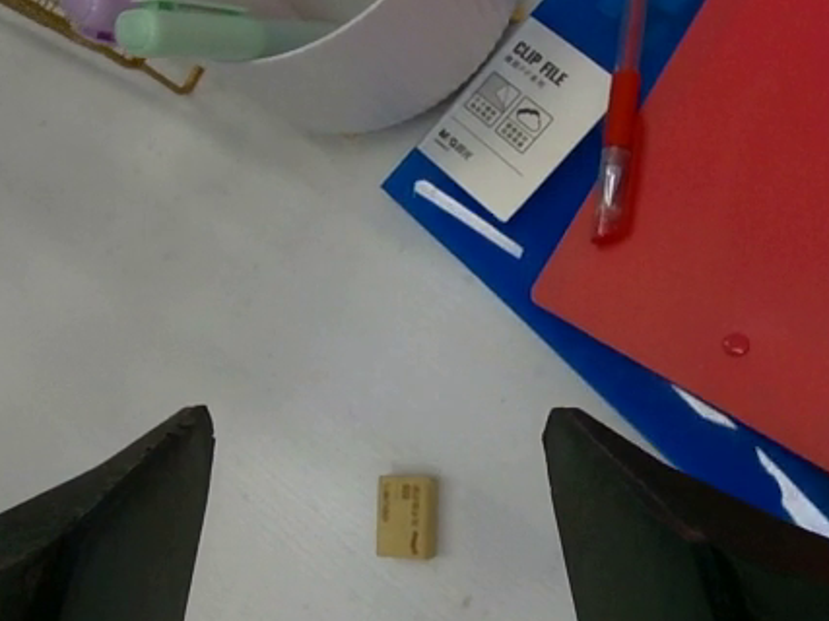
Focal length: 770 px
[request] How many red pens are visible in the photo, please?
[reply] One red pen
[request] How far is it, along the gripper's heading, from the fingertips to the tan eraser seen at (408,517)? A rough figure will do.
[reply] Roughly 6 cm.
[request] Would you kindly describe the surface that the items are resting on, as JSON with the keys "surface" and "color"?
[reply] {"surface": "flat tabletop", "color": "white or light grey"}
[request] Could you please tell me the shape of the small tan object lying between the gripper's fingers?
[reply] A rectangular block
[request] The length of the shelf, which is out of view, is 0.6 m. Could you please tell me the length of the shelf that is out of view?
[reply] 0.6 m
